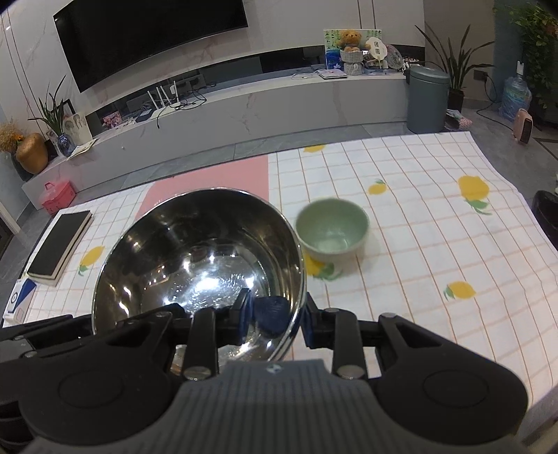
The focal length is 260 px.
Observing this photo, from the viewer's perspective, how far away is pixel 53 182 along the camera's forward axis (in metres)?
1.506

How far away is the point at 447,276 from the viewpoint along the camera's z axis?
0.989 feet

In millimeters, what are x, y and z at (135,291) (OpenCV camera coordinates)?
(-89, 36, 149)

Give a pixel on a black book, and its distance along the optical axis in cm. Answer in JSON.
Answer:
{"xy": [59, 244], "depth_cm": 47.5}

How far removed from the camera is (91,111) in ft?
4.721

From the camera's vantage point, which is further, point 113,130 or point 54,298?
point 113,130

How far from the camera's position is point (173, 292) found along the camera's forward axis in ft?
0.536

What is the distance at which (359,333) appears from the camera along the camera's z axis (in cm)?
7.9

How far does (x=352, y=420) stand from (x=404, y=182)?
48.0cm

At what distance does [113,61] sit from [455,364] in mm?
1895

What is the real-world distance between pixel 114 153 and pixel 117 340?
1843 mm

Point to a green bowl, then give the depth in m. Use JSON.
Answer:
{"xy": [331, 232], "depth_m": 0.374}

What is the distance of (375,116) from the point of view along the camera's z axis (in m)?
1.424

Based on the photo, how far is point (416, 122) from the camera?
128.5cm

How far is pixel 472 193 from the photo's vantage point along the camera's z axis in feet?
1.281

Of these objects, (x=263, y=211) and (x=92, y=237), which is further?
(x=92, y=237)

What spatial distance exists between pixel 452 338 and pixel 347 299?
0.484 feet

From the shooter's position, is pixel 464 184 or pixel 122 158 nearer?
pixel 464 184

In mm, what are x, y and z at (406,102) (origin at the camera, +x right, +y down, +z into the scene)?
(825, -836, 1339)
